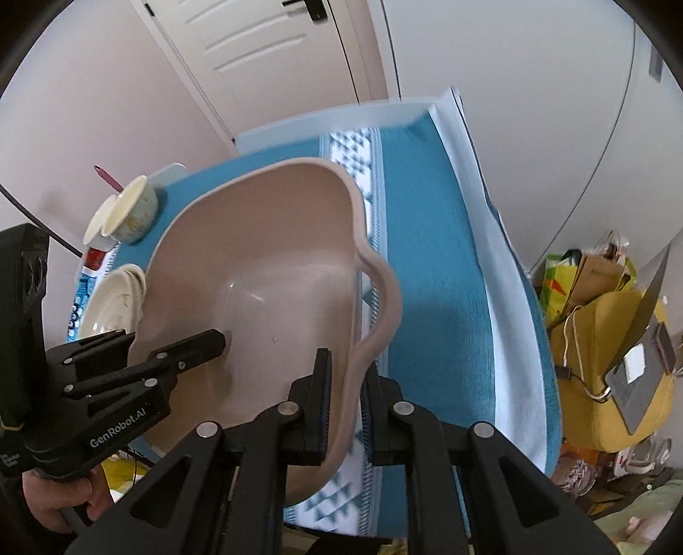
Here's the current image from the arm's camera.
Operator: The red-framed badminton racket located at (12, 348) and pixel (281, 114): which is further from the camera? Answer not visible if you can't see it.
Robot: not visible
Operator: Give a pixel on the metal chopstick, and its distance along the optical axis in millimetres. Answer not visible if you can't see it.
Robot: not visible
Operator: Check which of pixel (393, 430) and pixel (356, 101) is farther from the camera.
Robot: pixel (356, 101)
Operator: Point to a basin, then give the depth in millimetres. Answer not visible if you can't see it.
Robot: (273, 282), 184 millimeters
